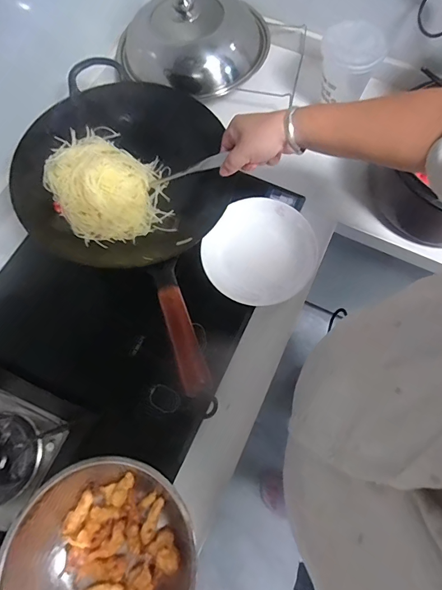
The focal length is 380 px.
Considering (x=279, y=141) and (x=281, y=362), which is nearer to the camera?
(x=279, y=141)

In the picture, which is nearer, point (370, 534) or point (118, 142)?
point (370, 534)

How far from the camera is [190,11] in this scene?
70.5cm

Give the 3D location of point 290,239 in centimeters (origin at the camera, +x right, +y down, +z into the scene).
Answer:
(13.2, -10.9, 68.6)

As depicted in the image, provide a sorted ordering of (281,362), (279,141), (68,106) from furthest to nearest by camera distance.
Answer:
(281,362)
(68,106)
(279,141)

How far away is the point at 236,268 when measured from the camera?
0.67m

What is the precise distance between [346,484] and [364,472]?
2.3 centimetres

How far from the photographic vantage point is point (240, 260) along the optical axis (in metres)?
0.68

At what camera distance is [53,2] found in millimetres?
807

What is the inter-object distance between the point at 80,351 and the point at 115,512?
0.26 metres

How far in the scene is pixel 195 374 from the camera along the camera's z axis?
466mm

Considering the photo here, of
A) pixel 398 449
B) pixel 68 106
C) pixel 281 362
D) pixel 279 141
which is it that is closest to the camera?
pixel 398 449

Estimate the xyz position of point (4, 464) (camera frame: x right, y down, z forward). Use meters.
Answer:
(-0.317, 0.243, 0.636)

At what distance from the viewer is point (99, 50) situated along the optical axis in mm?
897

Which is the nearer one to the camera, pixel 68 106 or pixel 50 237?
pixel 50 237

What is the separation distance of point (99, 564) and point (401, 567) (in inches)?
19.10

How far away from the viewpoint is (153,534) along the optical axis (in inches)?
23.15

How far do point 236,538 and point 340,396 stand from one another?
1238 mm

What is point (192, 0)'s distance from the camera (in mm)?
698

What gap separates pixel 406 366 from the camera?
276 mm

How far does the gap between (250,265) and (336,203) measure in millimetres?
225

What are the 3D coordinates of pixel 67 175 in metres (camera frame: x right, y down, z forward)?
(-0.241, -0.197, 0.610)

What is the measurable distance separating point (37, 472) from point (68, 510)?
80 mm
